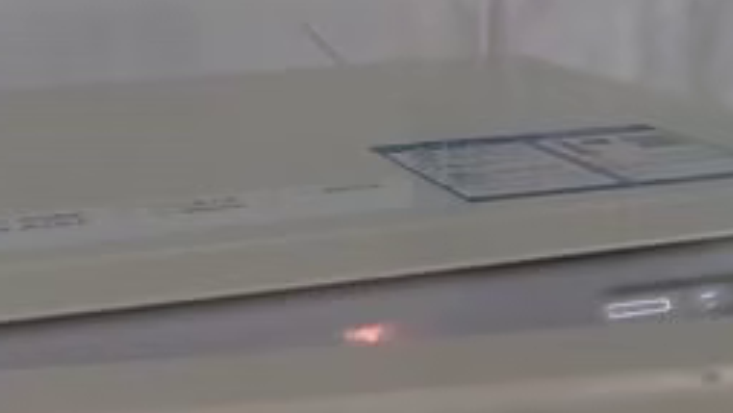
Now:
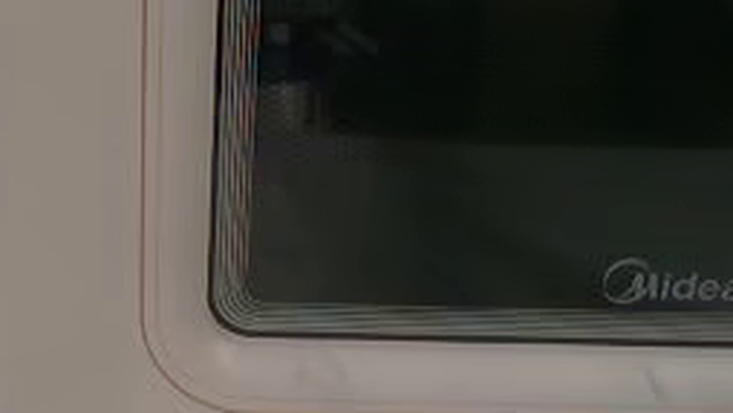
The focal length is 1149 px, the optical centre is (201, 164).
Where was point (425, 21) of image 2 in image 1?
out of view
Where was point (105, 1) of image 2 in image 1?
out of view
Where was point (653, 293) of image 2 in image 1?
out of view
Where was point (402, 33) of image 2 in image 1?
out of view
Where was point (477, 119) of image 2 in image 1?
out of view
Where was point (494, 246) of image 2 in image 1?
out of view
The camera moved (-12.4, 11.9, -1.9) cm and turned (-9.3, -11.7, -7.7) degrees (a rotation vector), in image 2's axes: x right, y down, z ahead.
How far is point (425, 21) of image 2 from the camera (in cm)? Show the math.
In image 1: out of view, so can't triangulate
Depth: about 24.7 cm
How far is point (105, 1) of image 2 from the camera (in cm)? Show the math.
In image 1: out of view, so can't triangulate
Depth: about 23.9 cm
